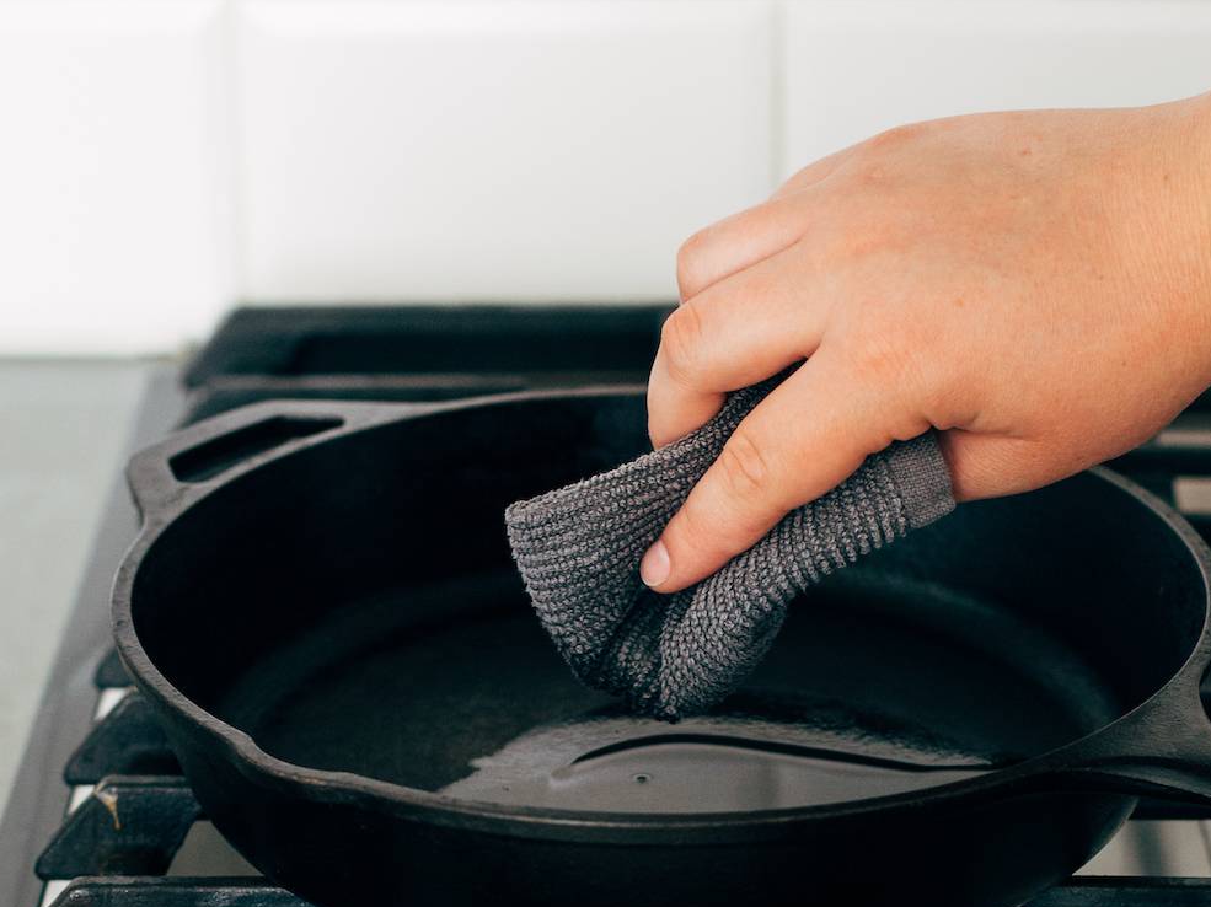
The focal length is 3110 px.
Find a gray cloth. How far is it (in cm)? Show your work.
Position in the image: (722, 605)
Edge pixels: (541, 617), (948, 484)
Span in pixels = √((948 - 541)² + (617 - 484)²) = 428 px
Real span ≈ 10.3 cm
Depth = focal length · real span / span in pixels = 3110 · 10.3 / 428 = 74.8 cm
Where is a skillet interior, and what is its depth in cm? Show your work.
Position in the image: (497, 713)
Edge pixels: (134, 606), (1187, 650)
Span in pixels = √((1187 - 134)² + (650 - 606)²) = 1054 px
Real span ≈ 28.7 cm
Depth = focal length · real span / span in pixels = 3110 · 28.7 / 1054 = 84.7 cm
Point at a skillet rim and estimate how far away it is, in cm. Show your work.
Position in the image: (561, 816)
Edge pixels: (118, 631), (1198, 702)
Span in pixels = √((1198 - 118)² + (702 - 631)²) = 1082 px
Real span ≈ 22.2 cm
Depth = focal length · real span / span in pixels = 3110 · 22.2 / 1082 = 63.8 cm
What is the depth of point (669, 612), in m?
0.768
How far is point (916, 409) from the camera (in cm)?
72.1
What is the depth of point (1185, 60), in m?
1.043
